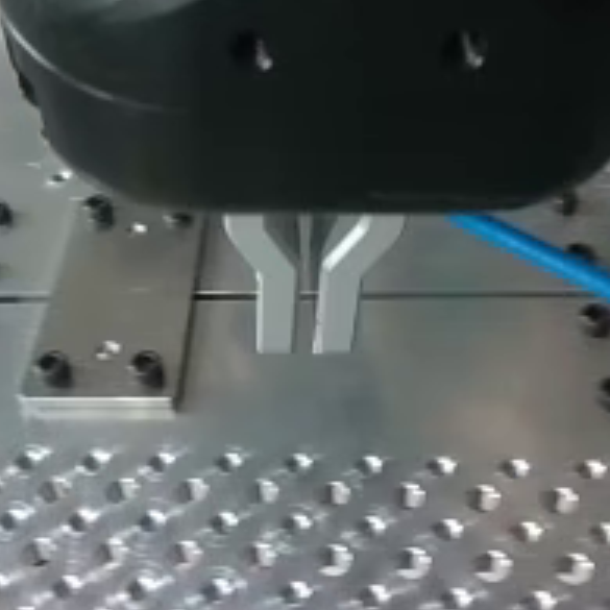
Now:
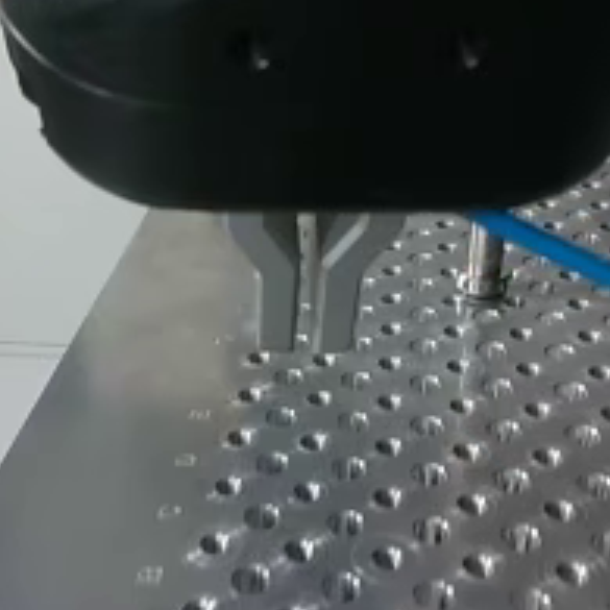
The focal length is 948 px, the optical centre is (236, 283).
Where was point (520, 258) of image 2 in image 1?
out of view
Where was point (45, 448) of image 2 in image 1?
out of view
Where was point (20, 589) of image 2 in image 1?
out of view
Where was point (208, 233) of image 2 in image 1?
out of view
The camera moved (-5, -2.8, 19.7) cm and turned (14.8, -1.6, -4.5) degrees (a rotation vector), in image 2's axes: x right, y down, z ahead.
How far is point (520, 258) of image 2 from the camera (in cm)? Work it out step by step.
Same point in image 1: out of view, so can't triangulate
Depth by eye ≈ 34.3 cm
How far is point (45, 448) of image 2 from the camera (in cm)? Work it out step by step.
Same point in image 1: out of view, so can't triangulate
Depth by eye ≈ 25.8 cm
